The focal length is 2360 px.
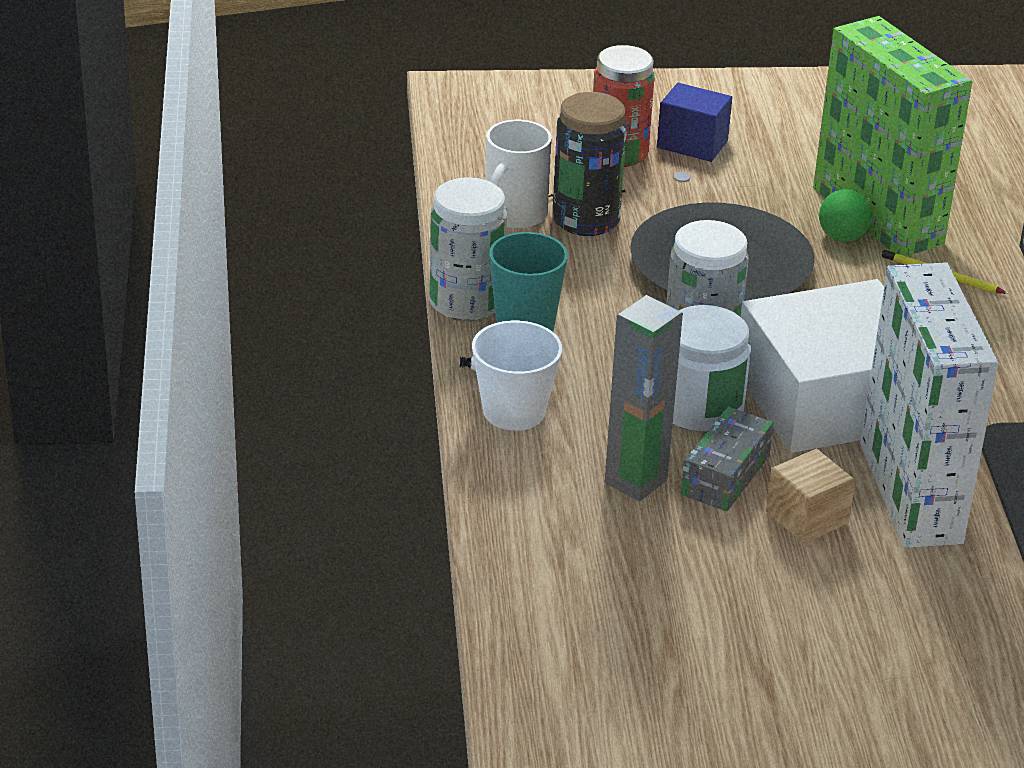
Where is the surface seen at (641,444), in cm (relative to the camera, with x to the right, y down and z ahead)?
(11.8, 5.5, 215.6)

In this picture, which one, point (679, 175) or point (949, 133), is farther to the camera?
point (679, 175)

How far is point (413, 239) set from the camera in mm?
4088

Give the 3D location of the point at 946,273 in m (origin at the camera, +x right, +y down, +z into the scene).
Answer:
(0.395, -0.101, 2.145)

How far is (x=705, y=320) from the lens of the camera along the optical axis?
226.4 centimetres

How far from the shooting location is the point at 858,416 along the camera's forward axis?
88.98 inches

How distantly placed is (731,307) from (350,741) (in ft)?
3.446

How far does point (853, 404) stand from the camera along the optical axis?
2249 mm

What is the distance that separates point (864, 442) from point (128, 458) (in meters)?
1.607

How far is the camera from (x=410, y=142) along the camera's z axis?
14.265 ft

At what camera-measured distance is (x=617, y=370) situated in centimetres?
213.2

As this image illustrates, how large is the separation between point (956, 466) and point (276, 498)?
1599 millimetres

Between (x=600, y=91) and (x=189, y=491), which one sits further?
(x=600, y=91)

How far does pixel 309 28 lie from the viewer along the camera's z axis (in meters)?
4.686

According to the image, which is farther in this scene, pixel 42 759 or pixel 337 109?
pixel 337 109

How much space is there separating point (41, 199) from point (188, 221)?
1.343 meters

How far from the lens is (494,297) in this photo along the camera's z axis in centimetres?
235.1
